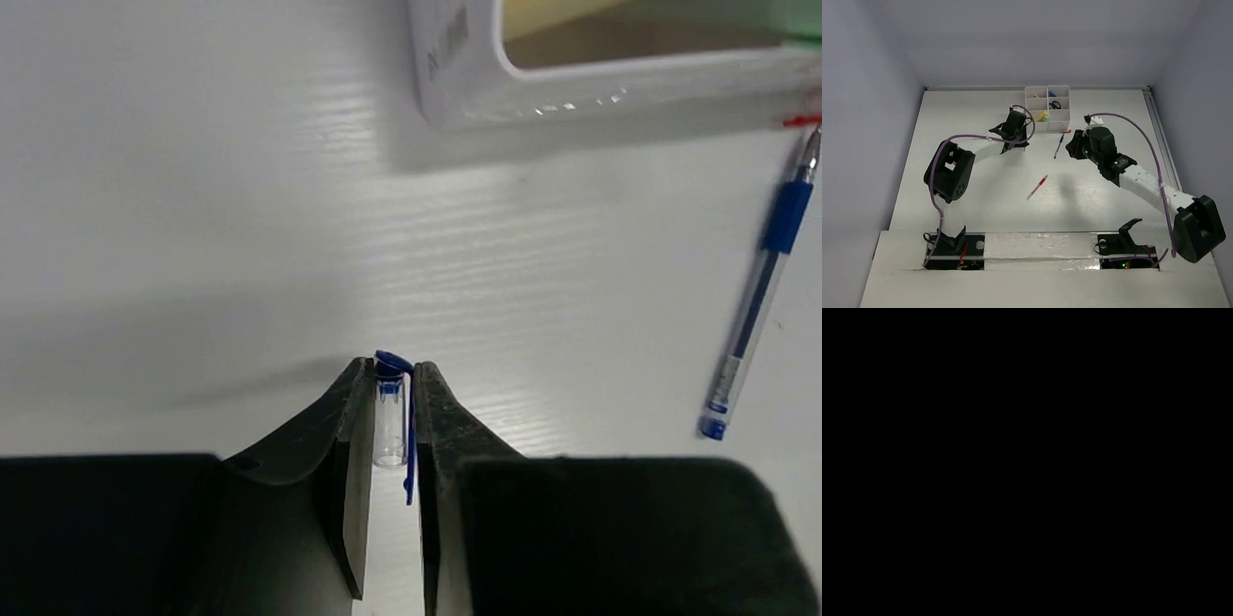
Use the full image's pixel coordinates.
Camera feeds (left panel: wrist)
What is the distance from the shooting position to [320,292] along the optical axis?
0.572 ft

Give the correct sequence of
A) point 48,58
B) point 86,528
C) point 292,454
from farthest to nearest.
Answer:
point 48,58, point 292,454, point 86,528

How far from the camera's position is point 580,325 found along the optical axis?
0.652ft

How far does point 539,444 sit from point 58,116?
7.90 inches

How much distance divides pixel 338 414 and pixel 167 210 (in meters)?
0.102

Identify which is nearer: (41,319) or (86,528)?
(86,528)

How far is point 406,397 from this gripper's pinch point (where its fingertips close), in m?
0.009

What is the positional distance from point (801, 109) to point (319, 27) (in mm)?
195

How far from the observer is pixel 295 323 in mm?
174

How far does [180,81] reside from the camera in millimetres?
154

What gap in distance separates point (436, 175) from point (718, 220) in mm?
121

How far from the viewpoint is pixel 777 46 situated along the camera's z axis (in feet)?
0.388

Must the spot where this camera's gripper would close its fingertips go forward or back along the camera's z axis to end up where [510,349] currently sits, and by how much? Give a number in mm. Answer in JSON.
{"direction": "forward", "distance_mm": 44}

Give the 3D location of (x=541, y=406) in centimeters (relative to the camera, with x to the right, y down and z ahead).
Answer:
(5.1, 3.6, 20.1)

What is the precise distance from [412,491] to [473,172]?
0.400 ft

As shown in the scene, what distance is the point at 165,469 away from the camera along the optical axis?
0.035m

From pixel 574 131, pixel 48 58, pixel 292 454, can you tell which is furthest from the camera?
pixel 574 131

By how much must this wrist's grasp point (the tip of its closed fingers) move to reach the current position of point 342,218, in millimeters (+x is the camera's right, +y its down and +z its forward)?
(-19, -49, 23)

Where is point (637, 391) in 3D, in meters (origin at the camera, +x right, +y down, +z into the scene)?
(0.094, 0.032, 0.210)

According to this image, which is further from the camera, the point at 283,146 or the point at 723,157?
the point at 723,157

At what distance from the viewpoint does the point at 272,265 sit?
0.169 m

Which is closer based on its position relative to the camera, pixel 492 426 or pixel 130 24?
pixel 130 24

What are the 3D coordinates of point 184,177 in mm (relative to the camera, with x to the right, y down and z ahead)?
(-73, -44, 159)

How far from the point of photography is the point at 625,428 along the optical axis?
21.2 centimetres

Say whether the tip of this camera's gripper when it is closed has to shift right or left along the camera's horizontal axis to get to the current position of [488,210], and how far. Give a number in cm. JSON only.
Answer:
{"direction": "right", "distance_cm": 3.3}

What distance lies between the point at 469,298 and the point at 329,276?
5.2 cm

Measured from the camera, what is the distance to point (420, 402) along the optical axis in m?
0.106
